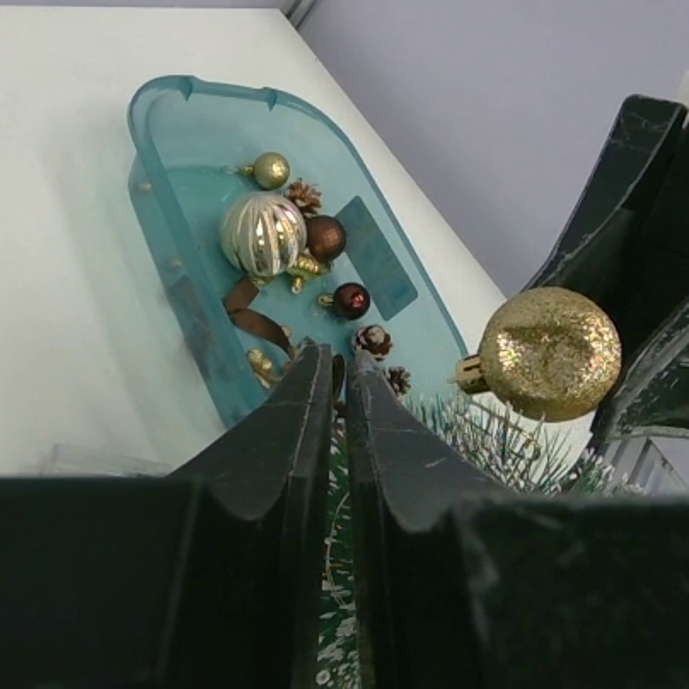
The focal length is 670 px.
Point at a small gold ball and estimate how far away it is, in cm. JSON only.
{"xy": [551, 347], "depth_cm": 17.9}
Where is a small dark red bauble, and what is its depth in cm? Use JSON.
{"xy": [324, 229], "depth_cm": 65.9}
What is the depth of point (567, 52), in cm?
79.1
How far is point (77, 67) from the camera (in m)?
0.640
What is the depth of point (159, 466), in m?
0.464
